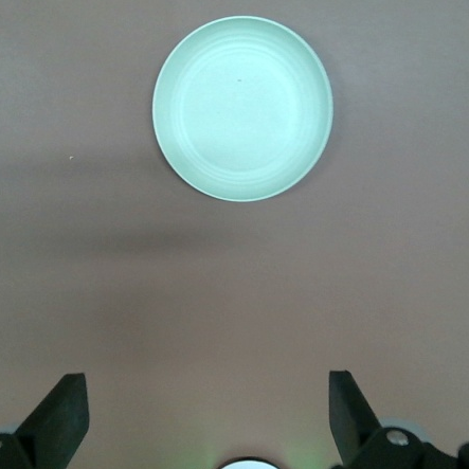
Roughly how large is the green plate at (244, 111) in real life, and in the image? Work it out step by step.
True span ≈ 22.7 cm
Edges: (242, 16), (242, 200)
Span in pixels = 200 - 16 = 184 px
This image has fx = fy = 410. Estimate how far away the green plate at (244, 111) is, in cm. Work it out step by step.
Depth = focal length × true span / span in pixels = 410 × 22.7 / 184 = 50.6 cm
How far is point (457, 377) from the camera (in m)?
0.64
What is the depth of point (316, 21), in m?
0.50
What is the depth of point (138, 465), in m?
0.71
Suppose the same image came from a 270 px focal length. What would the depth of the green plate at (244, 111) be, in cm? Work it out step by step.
Depth = focal length × true span / span in pixels = 270 × 22.7 / 184 = 33.3 cm
